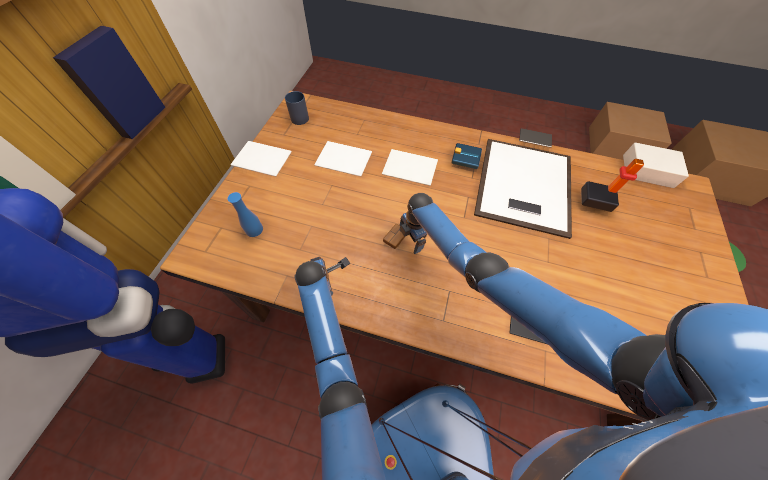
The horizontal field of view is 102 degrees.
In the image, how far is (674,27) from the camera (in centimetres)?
314.5

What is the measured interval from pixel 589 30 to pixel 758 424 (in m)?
4.476

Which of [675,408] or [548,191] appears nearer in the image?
[675,408]

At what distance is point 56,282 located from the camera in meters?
0.669

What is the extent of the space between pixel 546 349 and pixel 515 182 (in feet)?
2.259

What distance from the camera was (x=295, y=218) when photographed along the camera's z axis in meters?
1.257

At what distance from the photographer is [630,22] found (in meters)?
3.210

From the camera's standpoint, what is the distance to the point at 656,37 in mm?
3249

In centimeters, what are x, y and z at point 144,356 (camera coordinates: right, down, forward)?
(-87.4, 42.5, 115.2)

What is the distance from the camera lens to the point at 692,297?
43.99 inches

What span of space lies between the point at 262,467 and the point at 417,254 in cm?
123.4

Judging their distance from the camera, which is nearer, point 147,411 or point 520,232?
point 520,232

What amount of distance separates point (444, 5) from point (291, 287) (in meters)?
3.852

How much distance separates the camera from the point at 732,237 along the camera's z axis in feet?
7.059

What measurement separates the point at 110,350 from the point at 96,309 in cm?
42.3

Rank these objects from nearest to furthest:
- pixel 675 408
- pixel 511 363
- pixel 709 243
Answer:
pixel 675 408 → pixel 511 363 → pixel 709 243

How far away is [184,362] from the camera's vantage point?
1.345 m

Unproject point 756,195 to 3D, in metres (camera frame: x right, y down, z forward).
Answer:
(2.605, -0.311, 2.207)

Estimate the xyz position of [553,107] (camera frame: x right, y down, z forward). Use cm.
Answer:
(152.0, -118.8, 283.0)

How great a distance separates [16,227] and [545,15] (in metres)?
4.369

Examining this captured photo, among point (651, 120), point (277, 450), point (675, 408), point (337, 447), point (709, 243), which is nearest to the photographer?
point (675, 408)

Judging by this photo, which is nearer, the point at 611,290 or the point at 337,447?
the point at 337,447

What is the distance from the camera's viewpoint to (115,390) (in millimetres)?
1601
